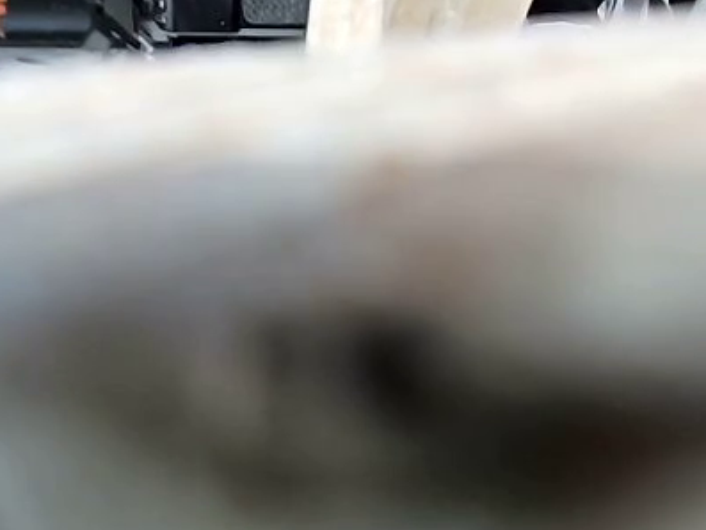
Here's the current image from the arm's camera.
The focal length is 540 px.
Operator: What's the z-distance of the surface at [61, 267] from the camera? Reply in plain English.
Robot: I'd say 0.069 metres.
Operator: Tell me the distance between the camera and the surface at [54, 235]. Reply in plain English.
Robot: Estimated at 0.071 metres.
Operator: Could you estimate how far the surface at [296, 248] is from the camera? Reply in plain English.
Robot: Around 0.072 metres.
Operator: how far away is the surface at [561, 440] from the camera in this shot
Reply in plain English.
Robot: I'd estimate 0.065 metres.
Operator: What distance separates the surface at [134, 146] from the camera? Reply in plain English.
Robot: The surface at [134, 146] sits about 0.082 metres away.
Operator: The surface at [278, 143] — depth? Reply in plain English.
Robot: Maybe 0.082 metres.
